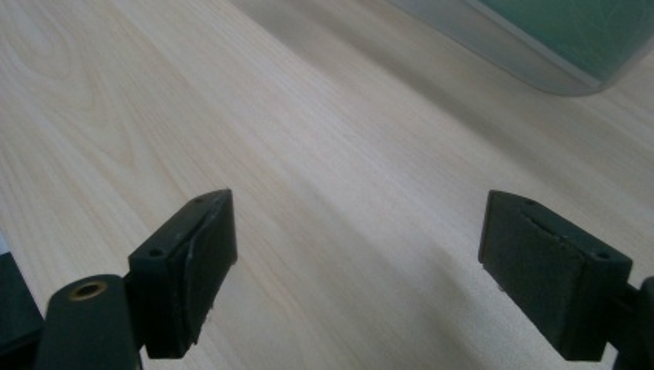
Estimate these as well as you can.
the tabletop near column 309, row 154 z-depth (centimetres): 15.2
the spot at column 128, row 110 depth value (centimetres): 17.2
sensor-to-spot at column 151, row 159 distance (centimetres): 16.0
